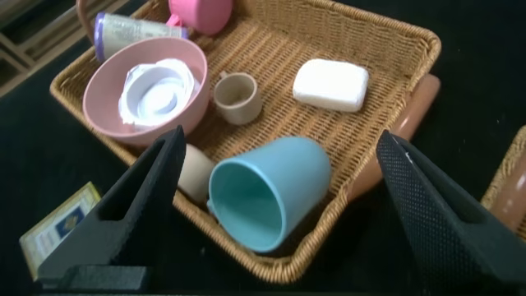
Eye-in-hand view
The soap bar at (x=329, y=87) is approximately 56 millimeters in width.
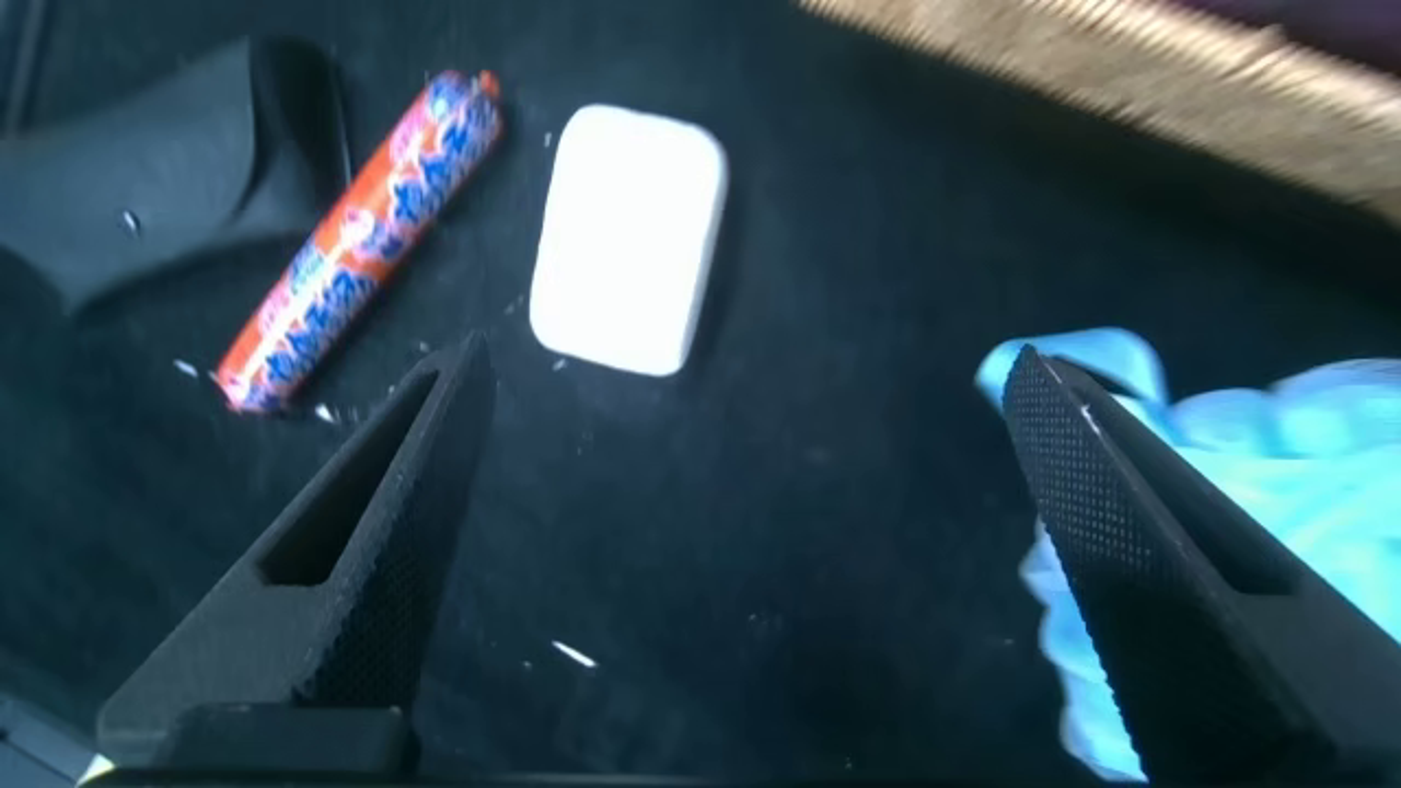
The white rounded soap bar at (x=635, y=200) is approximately 60 millimeters in width.
